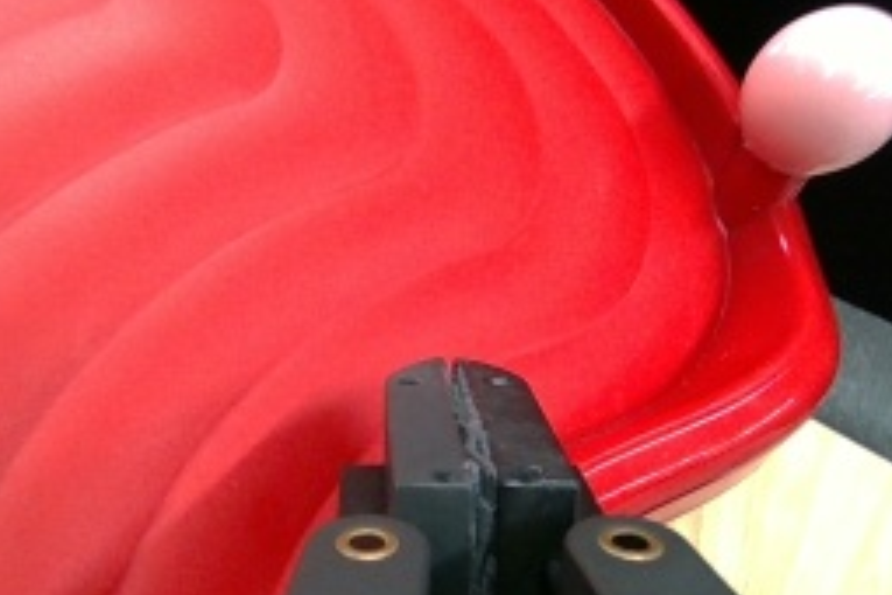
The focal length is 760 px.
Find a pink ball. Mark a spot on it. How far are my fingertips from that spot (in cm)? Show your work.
Where the fingertips would meet: at (442, 426), depth ≈ 11.2 cm
Pink ball: at (830, 85), depth ≈ 13.7 cm
Ahead = object depth - fingertip depth = 13.7 - 11.2 = 2.5 cm
Right of the fingertips ≈ 7.3 cm
Down from the fingertips ≈ -6.2 cm
Total distance = sqrt(ahead^2 + right^2 + down^2) = sqrt(2.5^2 + 7.3^2 + (-6.2)^2) = 9.9 cm
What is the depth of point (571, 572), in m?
0.072
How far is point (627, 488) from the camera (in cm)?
10.1
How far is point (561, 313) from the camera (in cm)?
14.8
